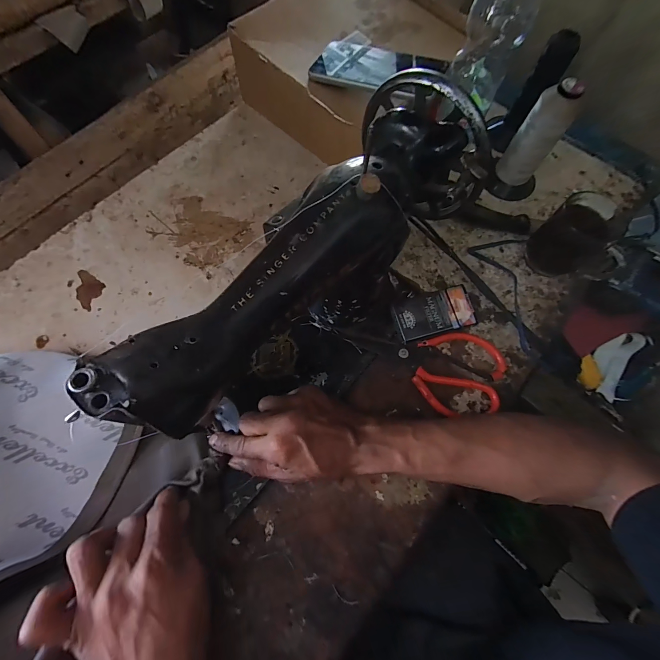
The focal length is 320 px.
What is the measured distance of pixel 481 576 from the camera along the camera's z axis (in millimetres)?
415

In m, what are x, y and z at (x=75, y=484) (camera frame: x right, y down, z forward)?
(-0.257, 0.155, 0.320)

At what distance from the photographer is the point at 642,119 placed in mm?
471

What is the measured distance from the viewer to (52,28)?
0.372 metres

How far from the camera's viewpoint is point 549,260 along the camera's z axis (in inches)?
16.39

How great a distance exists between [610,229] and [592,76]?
0.340m

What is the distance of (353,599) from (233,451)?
0.585ft

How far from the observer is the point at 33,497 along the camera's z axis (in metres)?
0.317

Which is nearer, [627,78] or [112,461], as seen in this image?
[112,461]

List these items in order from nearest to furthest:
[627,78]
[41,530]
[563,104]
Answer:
[41,530], [563,104], [627,78]

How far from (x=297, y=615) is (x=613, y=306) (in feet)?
1.788

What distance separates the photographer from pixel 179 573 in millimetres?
246

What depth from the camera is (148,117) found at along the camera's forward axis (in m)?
0.523

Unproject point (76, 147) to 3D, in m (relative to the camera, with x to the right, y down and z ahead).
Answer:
(-0.377, -0.271, 0.472)

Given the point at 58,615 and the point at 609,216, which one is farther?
the point at 609,216

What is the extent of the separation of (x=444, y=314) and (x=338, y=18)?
1.460 feet

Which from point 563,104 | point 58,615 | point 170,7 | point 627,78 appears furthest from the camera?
point 170,7

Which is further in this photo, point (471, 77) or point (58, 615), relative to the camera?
point (471, 77)

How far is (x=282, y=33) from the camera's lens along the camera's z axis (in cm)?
43.8

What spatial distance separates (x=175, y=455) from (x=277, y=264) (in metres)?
0.239

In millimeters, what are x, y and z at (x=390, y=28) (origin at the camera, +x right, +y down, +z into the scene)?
(87, -435, 458)

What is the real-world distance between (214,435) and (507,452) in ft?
0.940

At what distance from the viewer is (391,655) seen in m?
0.407
